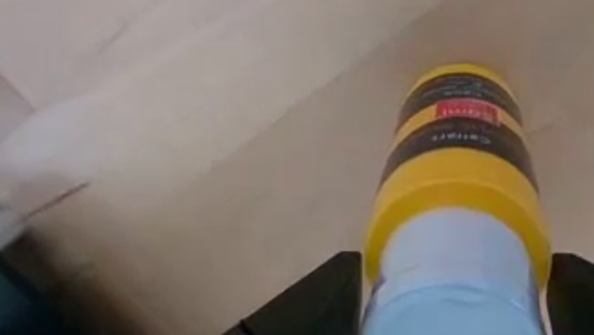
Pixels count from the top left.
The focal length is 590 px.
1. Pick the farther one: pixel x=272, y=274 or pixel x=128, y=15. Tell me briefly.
Farther: pixel x=272, y=274
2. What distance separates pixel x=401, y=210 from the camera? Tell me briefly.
It's roughly 10.3 centimeters from the lens.
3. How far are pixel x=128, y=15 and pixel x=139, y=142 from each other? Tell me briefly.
About 4.0 centimeters.
